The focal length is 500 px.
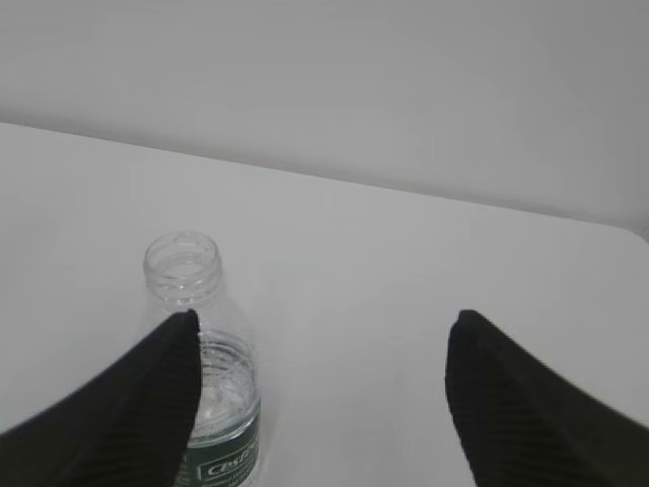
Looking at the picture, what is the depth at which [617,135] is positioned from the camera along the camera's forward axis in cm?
47.4

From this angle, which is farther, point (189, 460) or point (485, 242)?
point (485, 242)

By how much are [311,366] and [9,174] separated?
15.19 inches

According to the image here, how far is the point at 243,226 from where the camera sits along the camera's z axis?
18.94 inches

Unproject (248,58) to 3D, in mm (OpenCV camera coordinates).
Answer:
(-78, -167, 499)

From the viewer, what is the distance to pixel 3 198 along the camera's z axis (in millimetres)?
488

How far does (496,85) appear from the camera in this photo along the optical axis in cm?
46.7

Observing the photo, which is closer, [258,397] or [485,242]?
[258,397]

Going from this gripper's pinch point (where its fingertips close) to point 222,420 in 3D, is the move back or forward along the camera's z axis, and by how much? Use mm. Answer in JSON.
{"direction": "forward", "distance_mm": 111}

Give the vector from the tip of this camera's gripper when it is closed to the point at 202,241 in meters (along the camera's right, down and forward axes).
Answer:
(-0.052, -0.018, 0.090)

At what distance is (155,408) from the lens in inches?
3.56

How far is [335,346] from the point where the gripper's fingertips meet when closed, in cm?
26.7

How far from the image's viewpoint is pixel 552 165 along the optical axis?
0.51 meters

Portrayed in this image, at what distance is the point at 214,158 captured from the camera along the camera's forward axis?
0.59 meters

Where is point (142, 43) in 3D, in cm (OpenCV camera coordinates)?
(-18.8, -18.6, 51.2)

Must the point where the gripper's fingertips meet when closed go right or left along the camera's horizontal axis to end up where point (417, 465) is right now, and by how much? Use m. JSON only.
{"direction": "right", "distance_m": 0.058}

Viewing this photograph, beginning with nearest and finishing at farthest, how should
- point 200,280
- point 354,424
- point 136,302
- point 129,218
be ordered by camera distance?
point 200,280, point 354,424, point 136,302, point 129,218

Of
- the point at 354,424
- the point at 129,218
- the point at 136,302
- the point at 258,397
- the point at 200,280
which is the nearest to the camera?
the point at 200,280

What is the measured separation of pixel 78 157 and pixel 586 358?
1.742 ft

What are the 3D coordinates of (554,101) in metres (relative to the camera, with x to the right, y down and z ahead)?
(0.211, -0.114, 0.466)

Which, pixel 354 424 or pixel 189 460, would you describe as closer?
pixel 189 460

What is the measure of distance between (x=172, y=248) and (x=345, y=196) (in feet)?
1.11

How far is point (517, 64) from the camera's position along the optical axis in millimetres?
449

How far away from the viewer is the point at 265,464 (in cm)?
30.8

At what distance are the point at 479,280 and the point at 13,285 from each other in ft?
1.28

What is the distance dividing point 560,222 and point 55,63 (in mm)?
570

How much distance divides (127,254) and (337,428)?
24.0 cm
